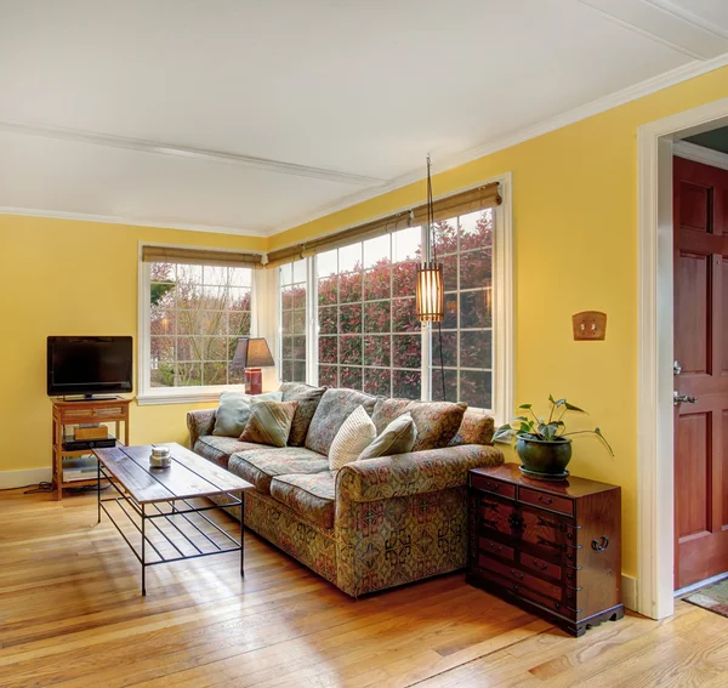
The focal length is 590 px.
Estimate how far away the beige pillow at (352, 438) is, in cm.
354.3
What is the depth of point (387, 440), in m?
3.10
